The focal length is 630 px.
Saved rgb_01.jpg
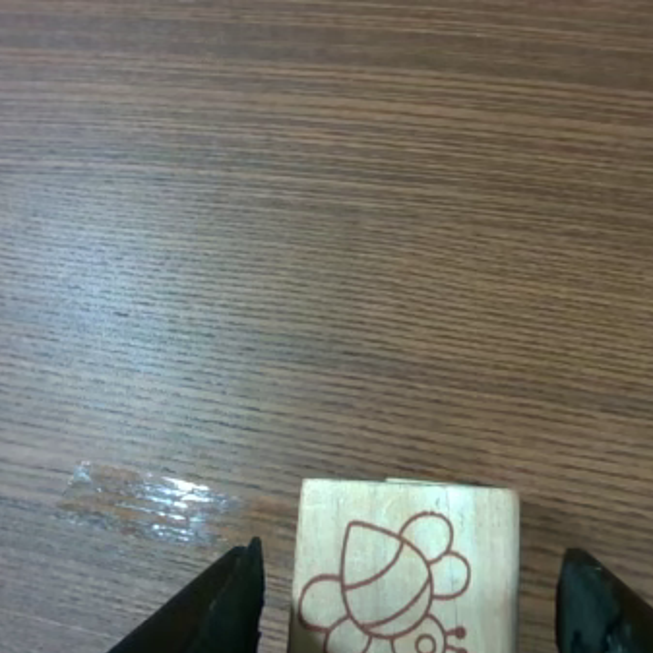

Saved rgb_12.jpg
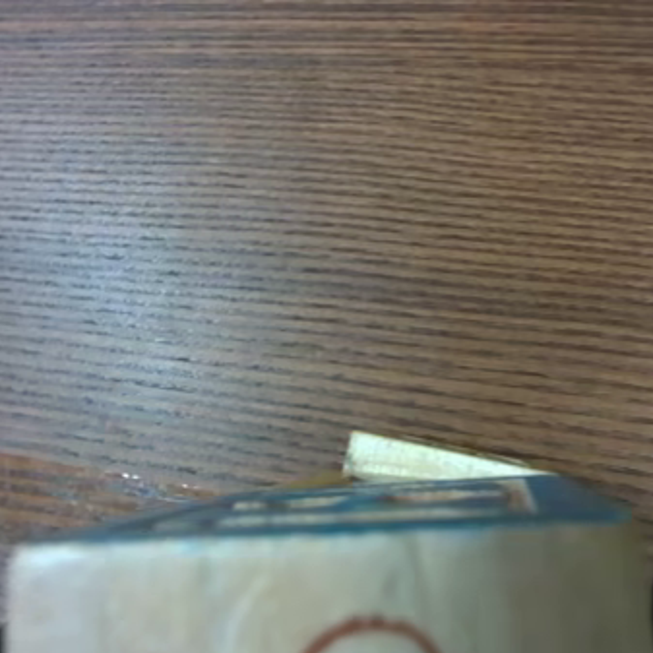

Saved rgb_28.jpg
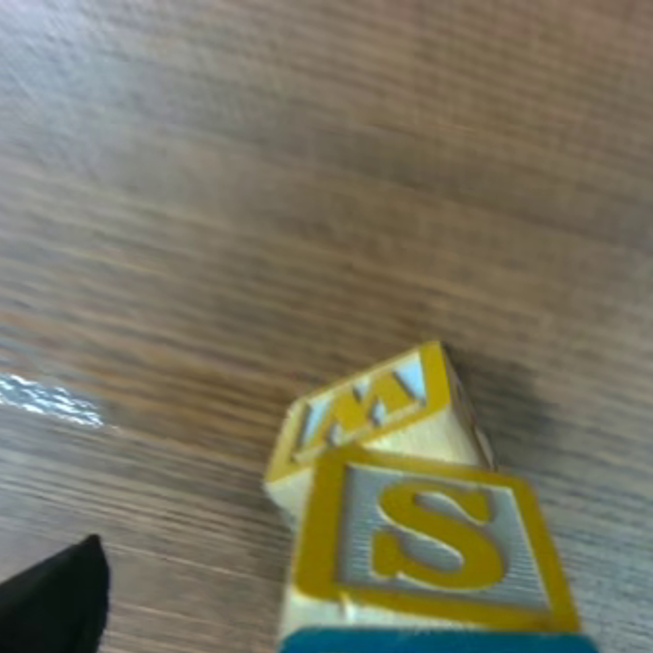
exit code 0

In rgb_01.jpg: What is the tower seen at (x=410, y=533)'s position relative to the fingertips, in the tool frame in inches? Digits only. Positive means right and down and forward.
[+0.0, -0.5, -0.2]
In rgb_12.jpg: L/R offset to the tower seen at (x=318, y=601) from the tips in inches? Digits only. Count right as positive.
-0.3
